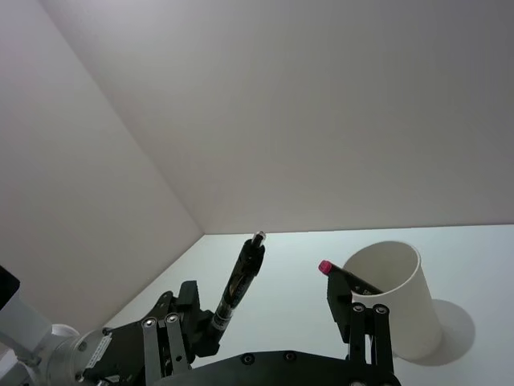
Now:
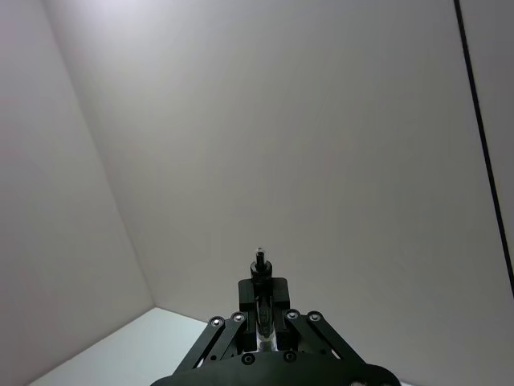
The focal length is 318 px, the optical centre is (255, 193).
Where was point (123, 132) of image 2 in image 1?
[128, 69]
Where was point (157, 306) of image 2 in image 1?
[205, 234]
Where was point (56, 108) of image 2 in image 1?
[57, 63]
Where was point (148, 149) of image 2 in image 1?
[157, 79]
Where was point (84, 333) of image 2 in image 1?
[148, 267]
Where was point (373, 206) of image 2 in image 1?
[399, 56]
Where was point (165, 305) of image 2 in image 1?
[213, 231]
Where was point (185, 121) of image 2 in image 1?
[187, 32]
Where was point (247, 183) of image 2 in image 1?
[265, 79]
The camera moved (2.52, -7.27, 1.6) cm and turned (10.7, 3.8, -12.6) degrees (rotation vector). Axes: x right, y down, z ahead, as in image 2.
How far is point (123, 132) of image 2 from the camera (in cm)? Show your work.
In image 1: (128, 69)
Lens distortion: small
Without the rotation = (128, 69) rotated by (-10.7, -3.8, 12.6) degrees = (135, 105)
Parallax in y = 105 - 132 = -27 px
Pixels from centre = 105 - 193 = -88 px
Depth = (focal length * move down - pixels from centre * move ahead) / parallax = (318 * (-7.27) - (-88) * 1.6) / (-27) = (-2311.86 - (-140.8)) / (-27) = -2171.06 / (-27) = 80.4 cm
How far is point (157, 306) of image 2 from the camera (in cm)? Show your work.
In image 1: (205, 234)
Lens distortion: small
Without the rotation = (205, 234) rotated by (-10.7, -3.8, 12.6) degrees = (166, 282)
Parallax in y = 282 - 306 = -24 px
Pixels from centre = 282 - 193 = 89 px
Depth = (focal length * move down - pixels from centre * move ahead) / parallax = (318 * (-7.27) - 89 * 1.6) / (-24) = (-2311.86 - 142.4) / (-24) = -2454.26 / (-24) = 102.3 cm
